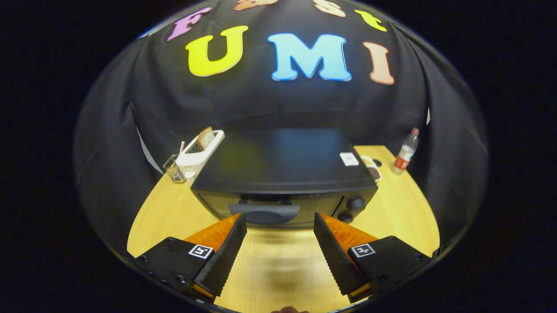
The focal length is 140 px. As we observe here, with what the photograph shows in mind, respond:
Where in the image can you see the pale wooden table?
(404, 208)

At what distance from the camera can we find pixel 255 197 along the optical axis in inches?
7.58

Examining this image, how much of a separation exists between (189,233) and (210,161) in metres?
0.248

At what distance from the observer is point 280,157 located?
0.852 ft

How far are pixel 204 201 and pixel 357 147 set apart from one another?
692 millimetres

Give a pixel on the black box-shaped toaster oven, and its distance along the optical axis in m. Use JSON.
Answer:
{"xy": [283, 174], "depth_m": 0.220}

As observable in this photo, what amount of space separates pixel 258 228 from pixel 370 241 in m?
0.299

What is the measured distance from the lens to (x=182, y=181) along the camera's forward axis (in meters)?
0.438

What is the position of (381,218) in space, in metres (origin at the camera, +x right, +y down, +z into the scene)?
(0.285, 0.196, 0.287)

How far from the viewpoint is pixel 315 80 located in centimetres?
51.4

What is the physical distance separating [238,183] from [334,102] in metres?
0.591

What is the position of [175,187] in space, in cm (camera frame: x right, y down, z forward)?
(-42.1, 12.9, 41.7)

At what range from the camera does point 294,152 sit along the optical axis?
0.270 m

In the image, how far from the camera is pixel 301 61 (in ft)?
1.514

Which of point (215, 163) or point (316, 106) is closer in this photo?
point (215, 163)

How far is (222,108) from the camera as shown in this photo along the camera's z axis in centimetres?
57.9

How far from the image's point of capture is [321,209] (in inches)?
8.40

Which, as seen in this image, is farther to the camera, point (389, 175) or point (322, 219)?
point (389, 175)

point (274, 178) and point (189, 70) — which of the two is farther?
point (189, 70)
